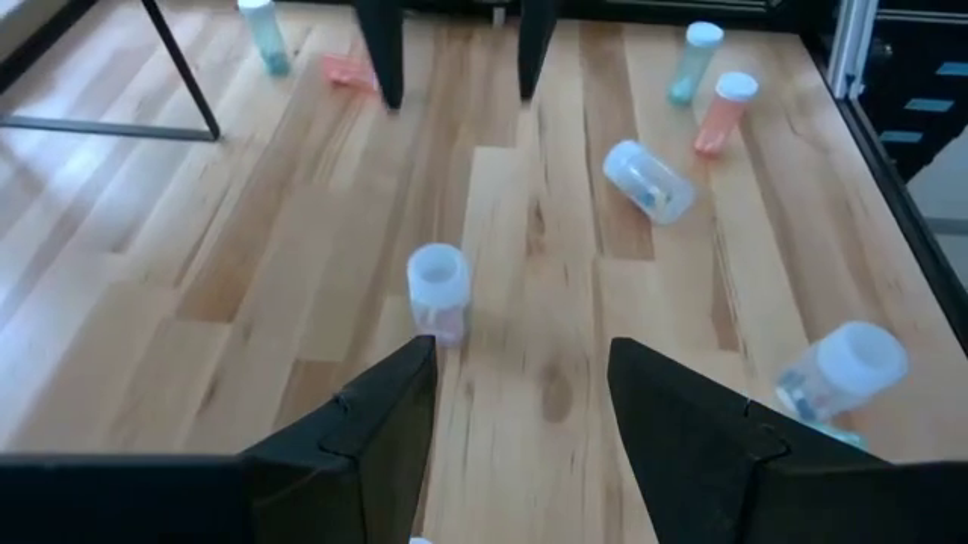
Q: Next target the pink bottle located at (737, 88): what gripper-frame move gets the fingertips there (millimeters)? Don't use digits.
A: right by one hundred sixty-four millimetres, then up by sixty-three millimetres, then forward by two hundred seventy millimetres
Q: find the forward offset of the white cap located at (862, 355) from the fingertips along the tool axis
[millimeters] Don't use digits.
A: one hundred five millimetres
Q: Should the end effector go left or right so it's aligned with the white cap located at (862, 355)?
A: right
